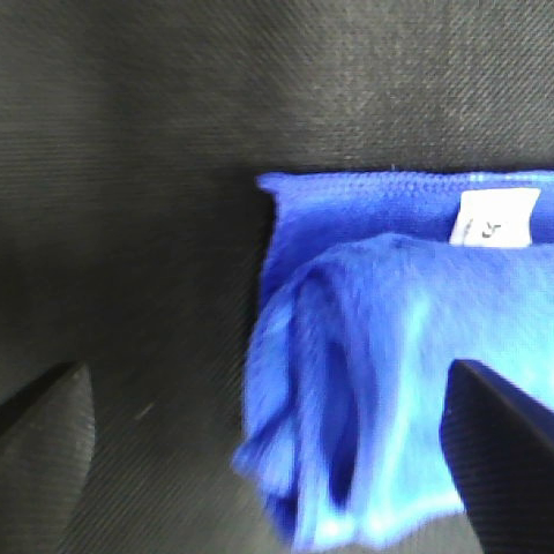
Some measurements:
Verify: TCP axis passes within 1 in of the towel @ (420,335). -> No.
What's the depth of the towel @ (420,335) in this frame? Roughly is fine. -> About 5 in.
